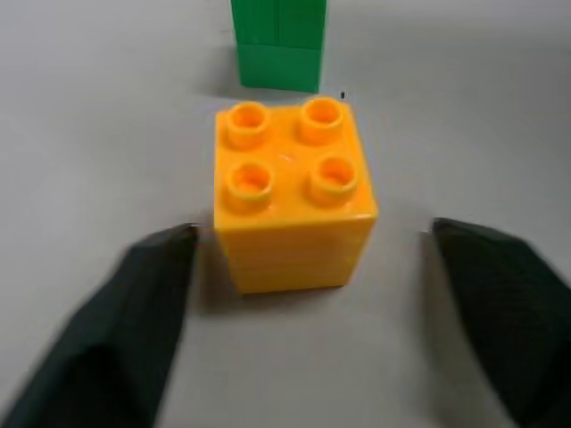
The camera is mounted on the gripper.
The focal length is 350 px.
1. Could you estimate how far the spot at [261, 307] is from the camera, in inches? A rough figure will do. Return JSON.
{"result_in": 4}
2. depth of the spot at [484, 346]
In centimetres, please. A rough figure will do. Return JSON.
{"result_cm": 7}
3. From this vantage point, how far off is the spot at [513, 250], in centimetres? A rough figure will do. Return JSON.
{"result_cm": 7}
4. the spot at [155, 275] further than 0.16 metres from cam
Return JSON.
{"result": false}
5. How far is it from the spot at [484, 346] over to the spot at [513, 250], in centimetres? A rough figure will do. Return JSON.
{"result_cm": 2}
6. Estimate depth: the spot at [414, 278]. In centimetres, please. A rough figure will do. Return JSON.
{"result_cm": 9}
